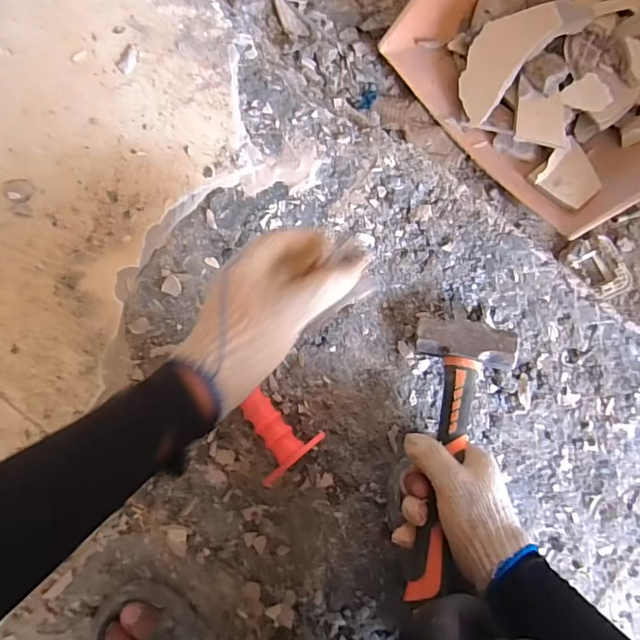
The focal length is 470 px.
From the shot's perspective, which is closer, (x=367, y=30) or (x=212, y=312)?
(x=212, y=312)

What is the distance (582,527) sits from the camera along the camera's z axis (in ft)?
1.816

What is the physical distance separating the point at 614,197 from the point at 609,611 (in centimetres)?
48.3

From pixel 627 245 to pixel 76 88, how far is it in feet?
2.370

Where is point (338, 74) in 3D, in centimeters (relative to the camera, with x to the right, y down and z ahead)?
(2.6, -34.5, 63.2)

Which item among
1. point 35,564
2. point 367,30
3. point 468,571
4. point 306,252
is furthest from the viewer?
point 367,30

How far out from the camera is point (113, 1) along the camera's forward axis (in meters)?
0.509

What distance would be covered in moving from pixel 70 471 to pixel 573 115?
0.677 meters

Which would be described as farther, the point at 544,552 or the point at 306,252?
the point at 544,552

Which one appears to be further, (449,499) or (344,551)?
(344,551)

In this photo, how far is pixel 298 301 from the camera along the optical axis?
1.089ft

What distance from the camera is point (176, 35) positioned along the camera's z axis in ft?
1.679

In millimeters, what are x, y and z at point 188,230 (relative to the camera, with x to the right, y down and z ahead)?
(-149, -103, 524)

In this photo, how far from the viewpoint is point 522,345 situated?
0.547 metres

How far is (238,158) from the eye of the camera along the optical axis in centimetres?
51.6

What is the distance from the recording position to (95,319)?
0.514m

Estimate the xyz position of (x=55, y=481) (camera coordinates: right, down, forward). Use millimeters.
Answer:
(-158, 95, 287)

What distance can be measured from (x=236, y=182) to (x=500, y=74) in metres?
0.365

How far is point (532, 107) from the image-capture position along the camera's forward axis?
0.586 m

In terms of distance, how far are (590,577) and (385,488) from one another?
25.5 centimetres

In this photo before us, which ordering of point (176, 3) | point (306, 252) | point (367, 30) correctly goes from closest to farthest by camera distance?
point (306, 252), point (176, 3), point (367, 30)

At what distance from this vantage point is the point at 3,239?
1.672 feet

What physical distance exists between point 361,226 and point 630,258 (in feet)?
1.279
